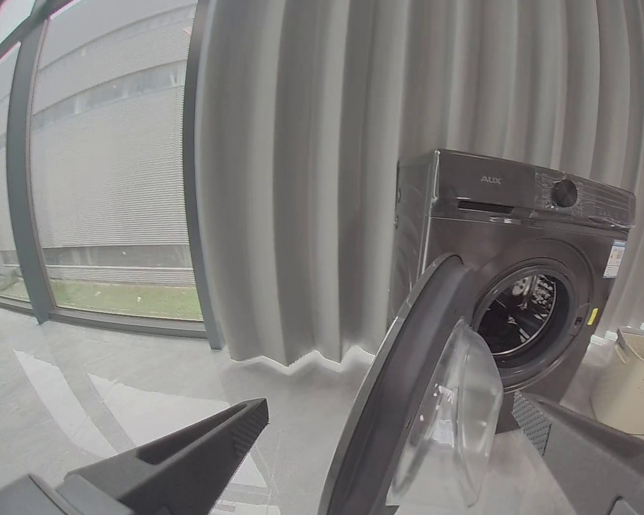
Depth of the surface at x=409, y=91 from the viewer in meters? approximately 0.730 m
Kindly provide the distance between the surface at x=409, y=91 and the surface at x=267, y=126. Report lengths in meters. approximately 0.465 m
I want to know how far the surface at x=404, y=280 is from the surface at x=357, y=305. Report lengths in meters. approximately 0.426 m
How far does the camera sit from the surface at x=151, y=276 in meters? approximately 1.334 m
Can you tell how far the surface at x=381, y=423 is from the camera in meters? approximately 0.176 m
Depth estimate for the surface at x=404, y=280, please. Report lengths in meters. approximately 0.654 m
